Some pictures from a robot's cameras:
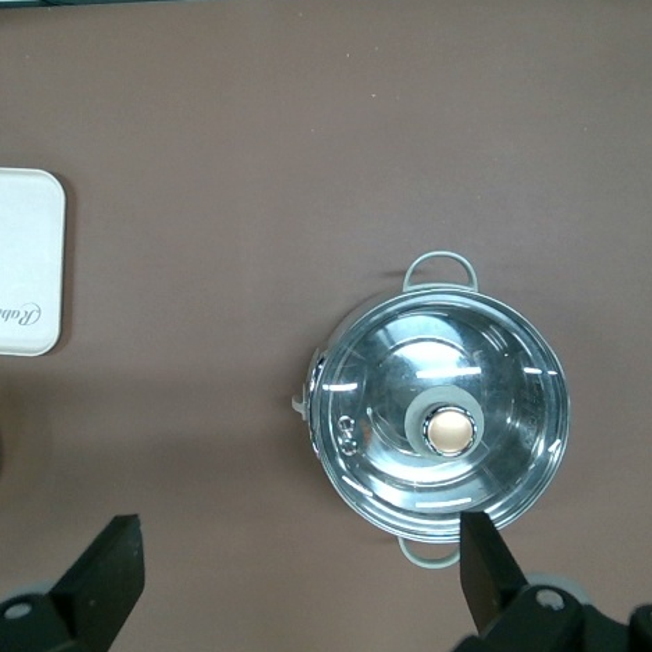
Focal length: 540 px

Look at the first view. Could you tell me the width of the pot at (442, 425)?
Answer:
245 mm
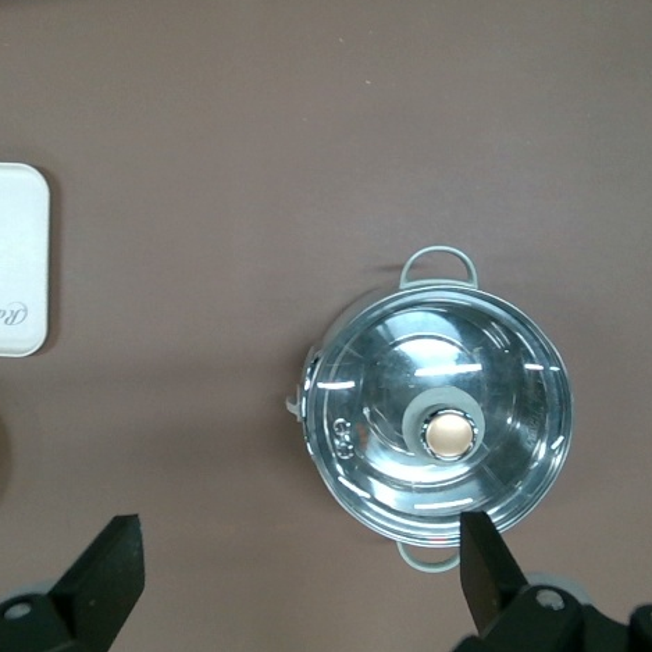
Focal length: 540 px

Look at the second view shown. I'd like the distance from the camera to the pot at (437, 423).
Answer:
447 mm
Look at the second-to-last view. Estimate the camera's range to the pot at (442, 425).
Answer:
467 mm
